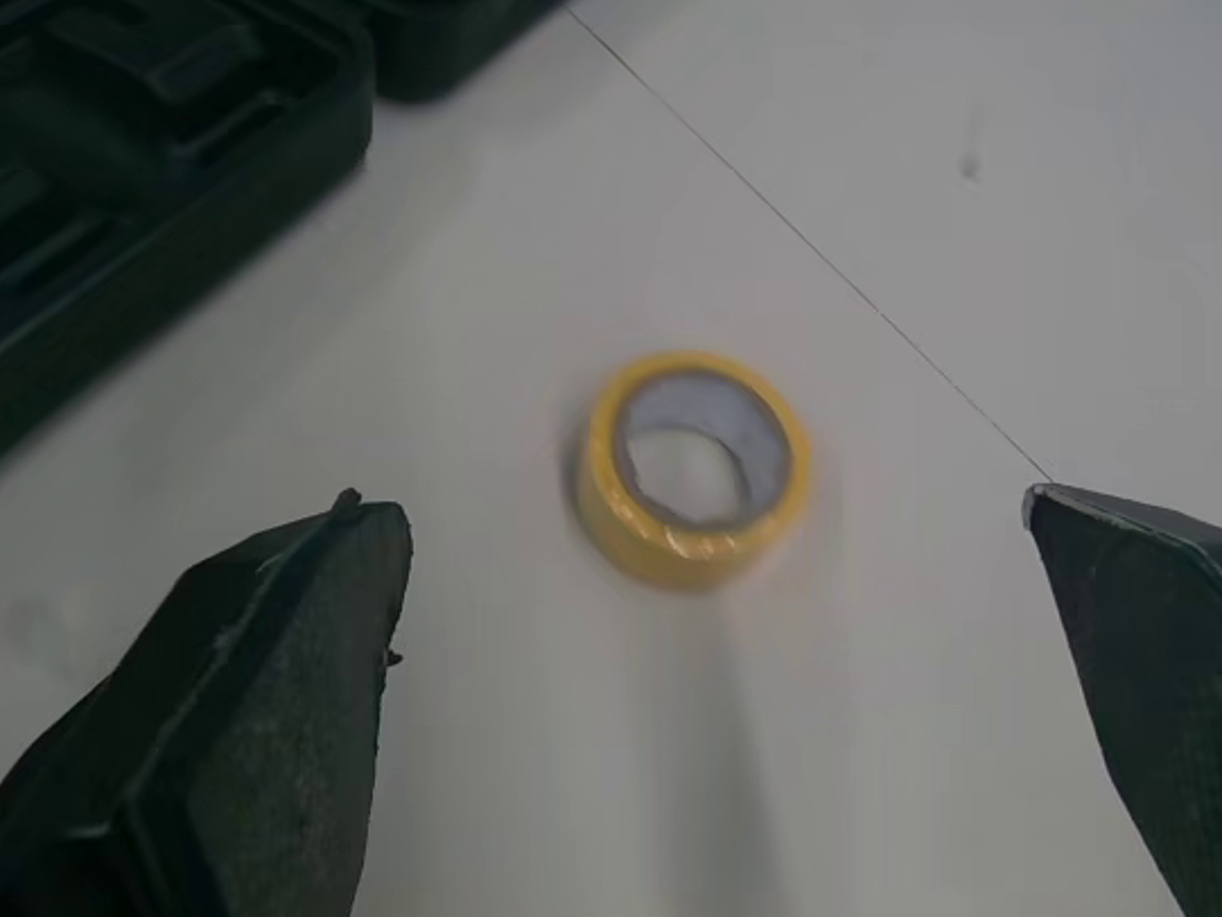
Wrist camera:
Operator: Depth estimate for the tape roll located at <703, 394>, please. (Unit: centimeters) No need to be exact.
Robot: 17 cm
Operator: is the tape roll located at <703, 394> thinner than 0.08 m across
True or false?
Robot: True
